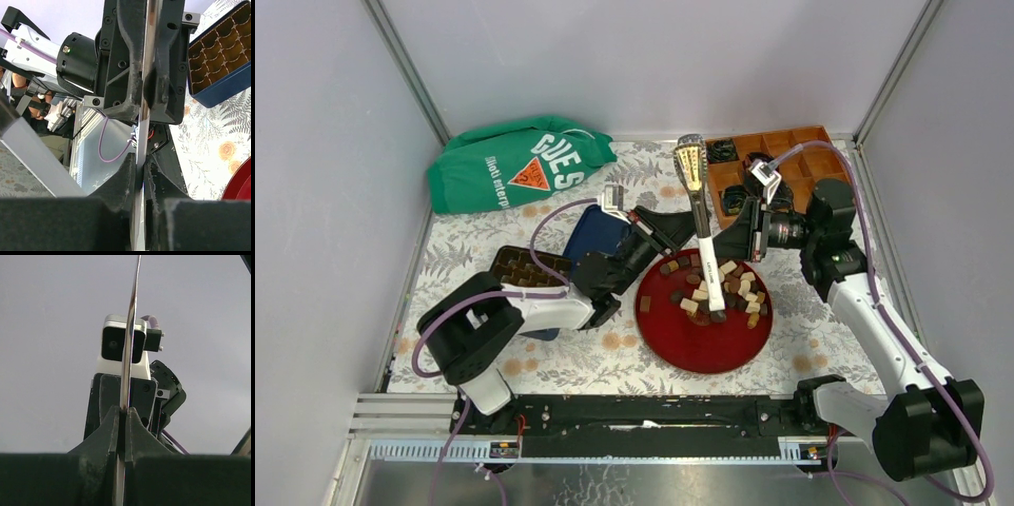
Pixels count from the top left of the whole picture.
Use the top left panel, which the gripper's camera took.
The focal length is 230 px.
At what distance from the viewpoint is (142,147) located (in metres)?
0.118

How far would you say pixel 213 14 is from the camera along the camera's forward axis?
64.7cm

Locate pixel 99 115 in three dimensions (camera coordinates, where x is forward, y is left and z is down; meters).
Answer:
(1.029, 0.114, -0.043)

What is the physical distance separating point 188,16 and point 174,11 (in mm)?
32

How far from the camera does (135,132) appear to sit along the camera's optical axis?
727mm

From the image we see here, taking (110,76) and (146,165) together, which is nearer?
(146,165)

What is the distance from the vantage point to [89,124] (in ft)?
3.581

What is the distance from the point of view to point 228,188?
1.212 ft

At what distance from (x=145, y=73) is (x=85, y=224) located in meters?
0.072

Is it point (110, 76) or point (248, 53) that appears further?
point (248, 53)

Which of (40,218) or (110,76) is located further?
(110,76)

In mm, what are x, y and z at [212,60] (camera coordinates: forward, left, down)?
(502, -199, -147)

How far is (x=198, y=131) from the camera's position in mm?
512

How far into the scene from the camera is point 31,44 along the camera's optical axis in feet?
1.159

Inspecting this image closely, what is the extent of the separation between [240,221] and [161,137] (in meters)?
0.574

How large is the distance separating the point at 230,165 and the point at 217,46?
0.278 metres

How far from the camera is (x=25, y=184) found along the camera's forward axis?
2209 millimetres
